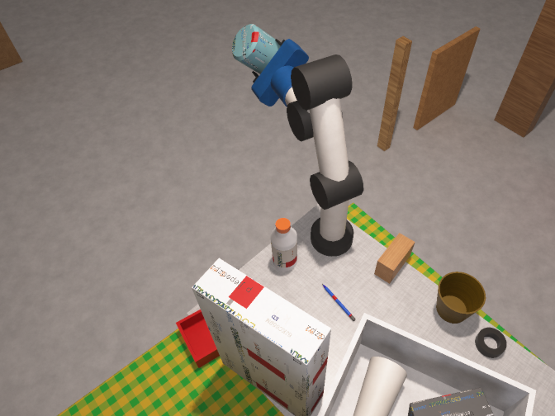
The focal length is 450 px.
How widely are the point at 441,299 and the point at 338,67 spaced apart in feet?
1.571

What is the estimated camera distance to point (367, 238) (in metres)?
1.045

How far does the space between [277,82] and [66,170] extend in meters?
1.939

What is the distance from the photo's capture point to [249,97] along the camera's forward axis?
9.174 feet

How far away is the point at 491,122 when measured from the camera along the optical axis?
257.4 cm

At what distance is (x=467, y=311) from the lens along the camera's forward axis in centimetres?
91.3

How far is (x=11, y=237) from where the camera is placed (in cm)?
222.4

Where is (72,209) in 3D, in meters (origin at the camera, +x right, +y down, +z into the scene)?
(-1.017, 0.006, 2.313)

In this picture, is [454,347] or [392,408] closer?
[392,408]

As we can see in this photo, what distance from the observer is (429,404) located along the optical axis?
2.333 ft

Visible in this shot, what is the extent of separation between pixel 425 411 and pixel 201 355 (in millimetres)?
413

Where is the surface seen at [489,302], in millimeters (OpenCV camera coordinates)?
(912, 407, 1888)

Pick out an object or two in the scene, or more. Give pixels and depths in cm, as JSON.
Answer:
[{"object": "box", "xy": [265, 338], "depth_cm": 58.9}, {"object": "jar", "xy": [253, 47], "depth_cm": 93.4}, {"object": "cup", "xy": [459, 297], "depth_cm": 93.2}]

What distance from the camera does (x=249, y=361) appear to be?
0.733m

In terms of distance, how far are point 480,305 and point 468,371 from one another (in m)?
0.152

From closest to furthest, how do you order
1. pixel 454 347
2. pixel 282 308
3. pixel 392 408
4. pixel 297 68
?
pixel 282 308 < pixel 297 68 < pixel 392 408 < pixel 454 347

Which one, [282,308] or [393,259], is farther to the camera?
[393,259]

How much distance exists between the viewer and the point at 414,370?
2.791 feet
